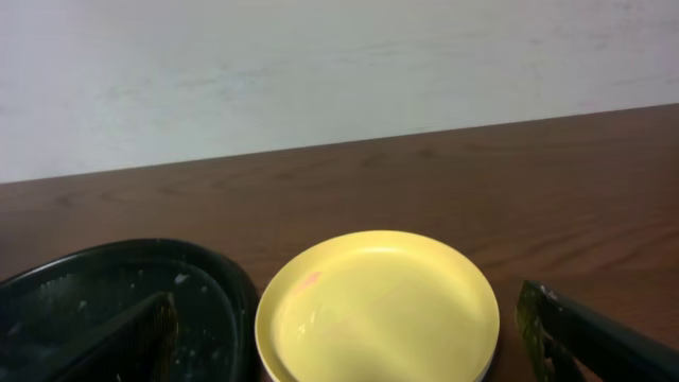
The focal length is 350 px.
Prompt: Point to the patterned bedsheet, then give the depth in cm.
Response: Not found

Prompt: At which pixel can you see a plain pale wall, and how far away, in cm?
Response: <317, 64>, 55.5 cm

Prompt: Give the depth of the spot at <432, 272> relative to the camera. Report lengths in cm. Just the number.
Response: 31.2

